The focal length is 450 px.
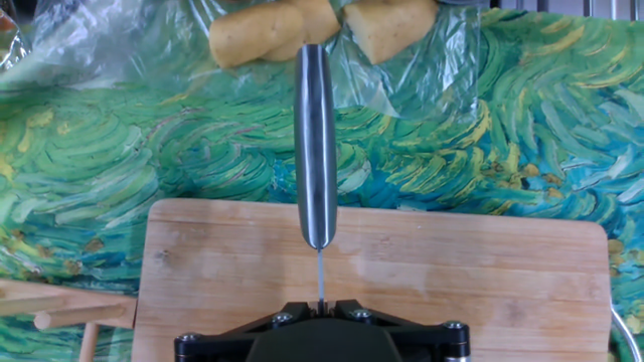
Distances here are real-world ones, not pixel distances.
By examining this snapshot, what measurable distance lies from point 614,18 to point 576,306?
243 millimetres

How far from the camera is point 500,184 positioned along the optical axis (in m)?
0.356

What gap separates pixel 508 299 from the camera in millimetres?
321

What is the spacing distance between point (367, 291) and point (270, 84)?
0.587 feet

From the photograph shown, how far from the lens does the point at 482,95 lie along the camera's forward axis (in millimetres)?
383

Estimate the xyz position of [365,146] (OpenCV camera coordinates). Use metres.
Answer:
(0.047, -0.002, 0.370)

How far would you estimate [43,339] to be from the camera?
334 millimetres

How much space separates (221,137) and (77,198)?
11.5 cm

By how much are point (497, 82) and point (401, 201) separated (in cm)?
12.7

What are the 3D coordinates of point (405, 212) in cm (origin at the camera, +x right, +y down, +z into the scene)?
(7.2, 4.6, 34.0)

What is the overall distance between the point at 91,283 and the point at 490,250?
11.29 inches

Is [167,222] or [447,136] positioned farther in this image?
[447,136]

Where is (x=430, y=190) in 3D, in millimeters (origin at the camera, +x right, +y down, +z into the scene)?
(94, 32, 355)

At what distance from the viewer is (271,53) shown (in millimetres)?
386

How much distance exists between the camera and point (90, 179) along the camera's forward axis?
365mm

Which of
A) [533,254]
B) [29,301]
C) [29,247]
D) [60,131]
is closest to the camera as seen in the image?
[29,301]

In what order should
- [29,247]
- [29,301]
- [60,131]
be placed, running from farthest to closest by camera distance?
[60,131]
[29,247]
[29,301]

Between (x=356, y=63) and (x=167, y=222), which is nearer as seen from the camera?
(x=167, y=222)

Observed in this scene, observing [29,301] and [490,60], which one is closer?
[29,301]

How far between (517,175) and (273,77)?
208 millimetres

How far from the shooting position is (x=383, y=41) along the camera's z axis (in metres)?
0.383

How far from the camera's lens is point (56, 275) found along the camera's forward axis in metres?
0.348

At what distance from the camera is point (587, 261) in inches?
12.91
